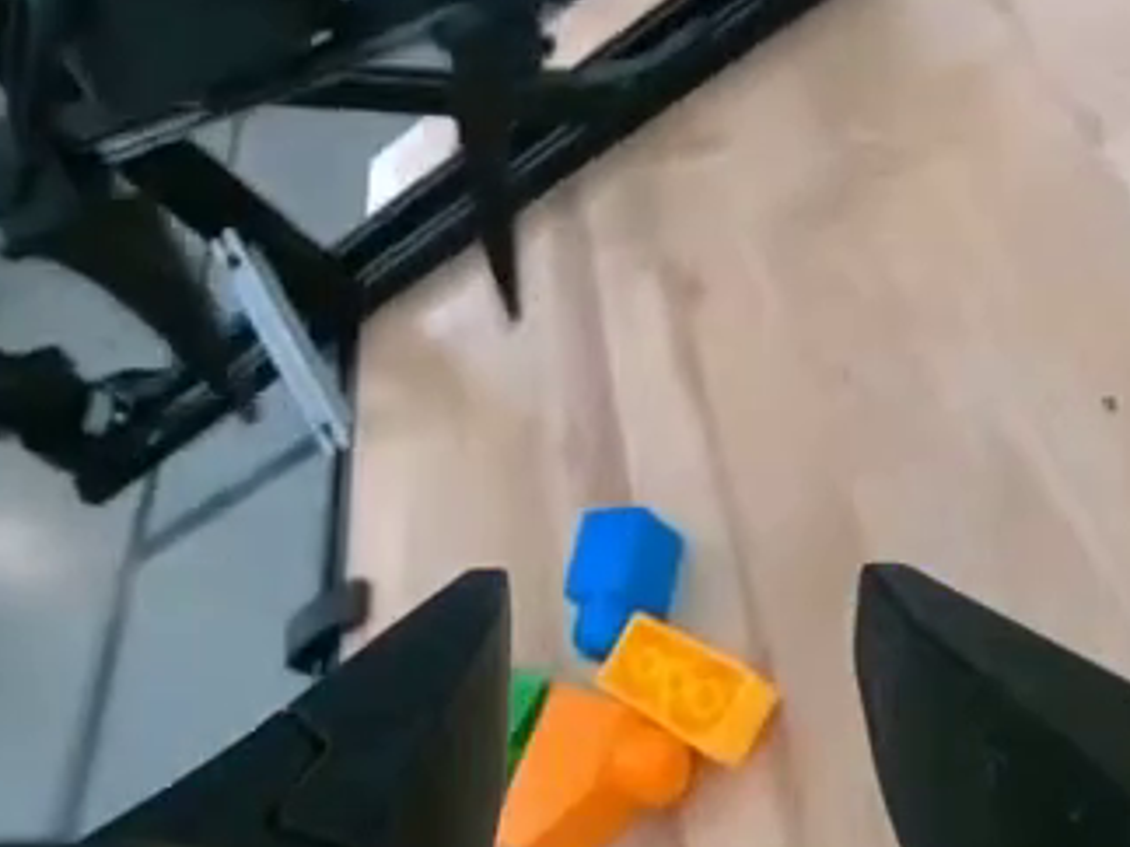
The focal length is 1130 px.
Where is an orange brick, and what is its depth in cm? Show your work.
Position in the image: (690, 687)
Endpoints: (665, 726), (712, 652)
Size in the image = sqrt((712 - 665)^2 + (726 - 652)^2) = 88 px
True size: about 3.1 cm
Depth = focal length * true size / size in the image = 1130 * 3.1 / 88 = 39.8 cm
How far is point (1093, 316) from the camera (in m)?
0.407
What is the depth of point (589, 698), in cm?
42.2
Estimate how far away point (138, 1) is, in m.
0.257
